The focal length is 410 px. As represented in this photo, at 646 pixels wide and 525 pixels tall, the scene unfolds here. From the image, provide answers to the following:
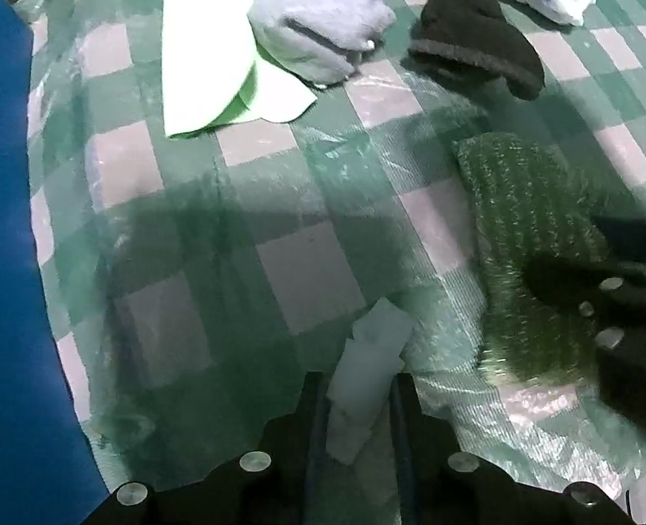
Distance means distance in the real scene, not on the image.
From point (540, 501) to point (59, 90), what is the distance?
238 mm

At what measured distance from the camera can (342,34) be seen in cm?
13.4

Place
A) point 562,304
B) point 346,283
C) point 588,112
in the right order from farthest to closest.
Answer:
point 588,112 > point 346,283 > point 562,304

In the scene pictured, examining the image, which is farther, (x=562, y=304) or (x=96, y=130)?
(x=96, y=130)

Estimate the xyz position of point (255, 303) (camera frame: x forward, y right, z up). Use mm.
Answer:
(139, -23, -14)

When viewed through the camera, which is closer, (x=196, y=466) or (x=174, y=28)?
(x=196, y=466)

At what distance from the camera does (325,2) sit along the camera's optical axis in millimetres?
132

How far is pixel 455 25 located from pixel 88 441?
225 mm

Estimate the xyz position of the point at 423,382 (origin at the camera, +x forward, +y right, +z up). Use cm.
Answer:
(13.5, 3.5, -4.2)

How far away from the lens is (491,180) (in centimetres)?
15.0

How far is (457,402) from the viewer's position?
13.2cm

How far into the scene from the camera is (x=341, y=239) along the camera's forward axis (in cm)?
15.0

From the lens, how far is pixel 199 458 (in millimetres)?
120

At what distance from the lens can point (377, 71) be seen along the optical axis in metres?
0.172

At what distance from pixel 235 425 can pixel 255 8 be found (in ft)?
0.510

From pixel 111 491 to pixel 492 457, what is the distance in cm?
14.7

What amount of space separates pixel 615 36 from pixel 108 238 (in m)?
0.313

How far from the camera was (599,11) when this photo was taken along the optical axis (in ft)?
0.628

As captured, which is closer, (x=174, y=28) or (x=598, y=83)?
(x=174, y=28)

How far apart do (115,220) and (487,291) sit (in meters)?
0.144

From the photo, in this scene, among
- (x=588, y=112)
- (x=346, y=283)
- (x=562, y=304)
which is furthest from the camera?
(x=588, y=112)

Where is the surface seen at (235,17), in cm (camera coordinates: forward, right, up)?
(16.0, -4.2, 11.3)

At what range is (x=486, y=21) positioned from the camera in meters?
0.140
